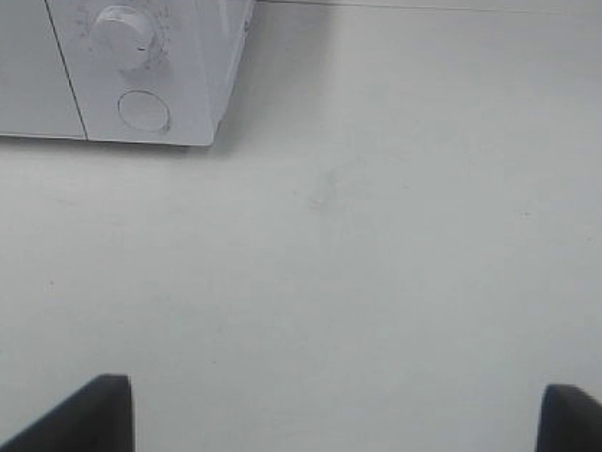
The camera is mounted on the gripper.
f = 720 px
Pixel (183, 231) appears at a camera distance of 49.7 cm.
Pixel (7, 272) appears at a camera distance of 47.6 cm.
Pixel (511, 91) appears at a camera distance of 59.7 cm.
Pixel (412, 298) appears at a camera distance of 44.8 cm.
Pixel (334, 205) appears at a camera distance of 51.0 cm.
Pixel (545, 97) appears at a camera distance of 59.1 cm.
